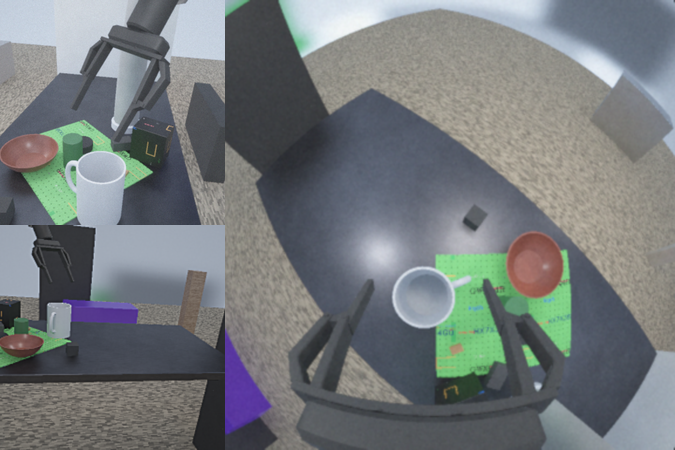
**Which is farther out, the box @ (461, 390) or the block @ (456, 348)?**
the block

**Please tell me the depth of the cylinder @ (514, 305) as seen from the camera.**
29.8 cm

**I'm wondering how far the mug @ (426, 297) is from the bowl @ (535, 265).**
23.3 cm

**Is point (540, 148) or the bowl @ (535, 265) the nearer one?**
the bowl @ (535, 265)

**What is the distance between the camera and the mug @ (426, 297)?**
36.3 cm

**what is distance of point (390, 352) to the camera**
32.8 cm

